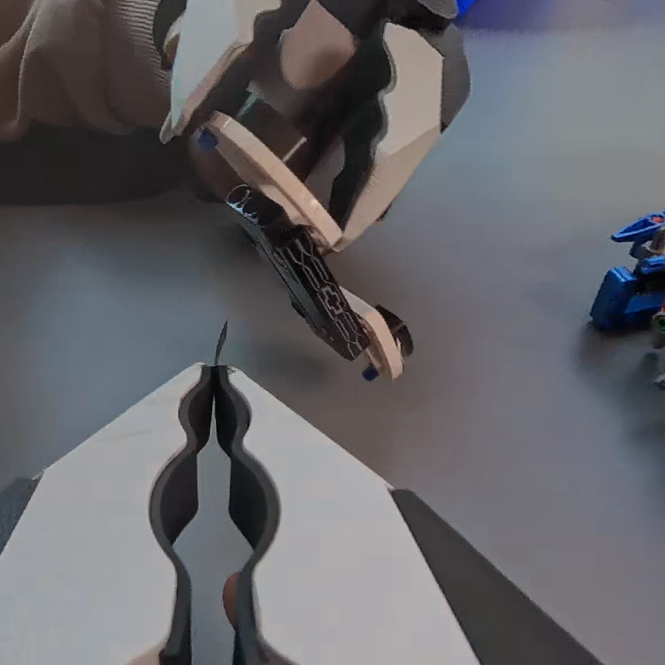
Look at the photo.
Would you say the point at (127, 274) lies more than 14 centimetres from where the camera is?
Yep
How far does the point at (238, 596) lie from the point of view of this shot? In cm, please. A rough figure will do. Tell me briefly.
Approximately 7 centimetres.
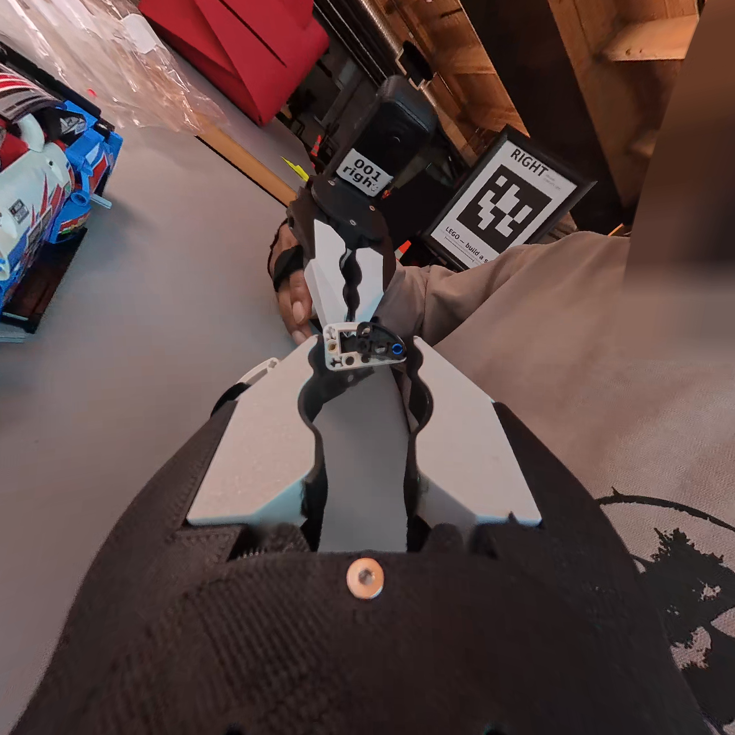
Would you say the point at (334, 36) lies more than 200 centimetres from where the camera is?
Yep
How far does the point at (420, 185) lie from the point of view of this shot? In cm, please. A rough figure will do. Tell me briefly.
Approximately 136 centimetres.
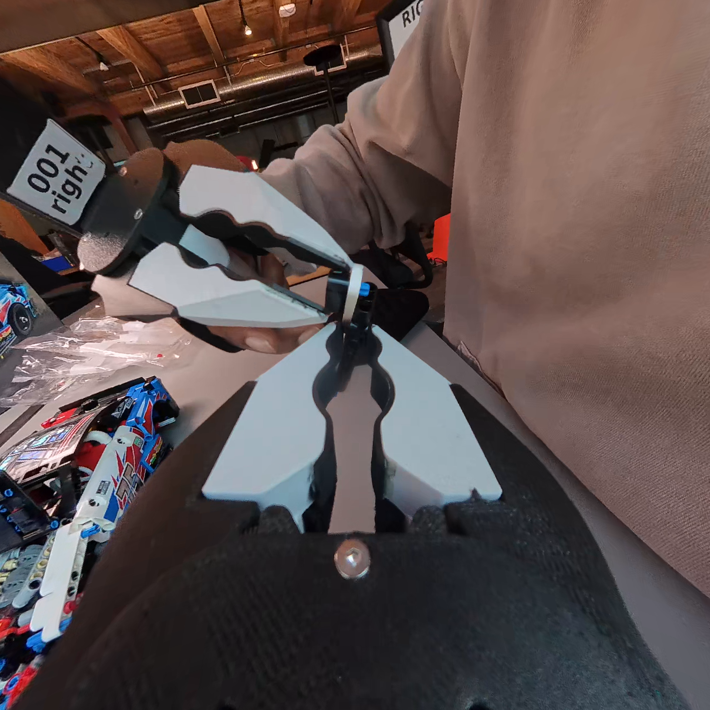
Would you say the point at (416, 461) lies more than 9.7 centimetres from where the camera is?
Nope
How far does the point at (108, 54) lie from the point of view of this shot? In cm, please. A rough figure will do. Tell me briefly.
Approximately 445 centimetres.
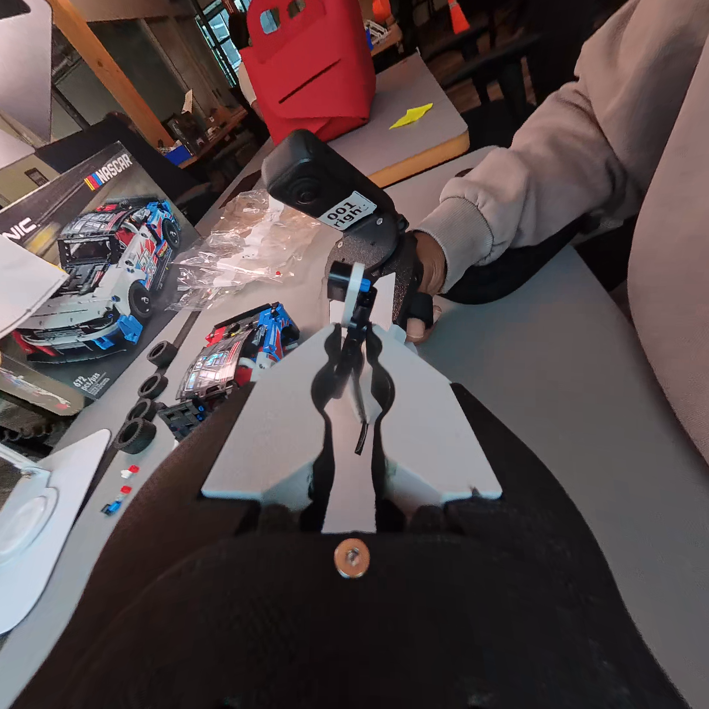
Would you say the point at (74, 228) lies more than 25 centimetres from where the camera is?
Yep
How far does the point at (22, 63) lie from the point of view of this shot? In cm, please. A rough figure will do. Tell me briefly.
Approximately 38 centimetres.
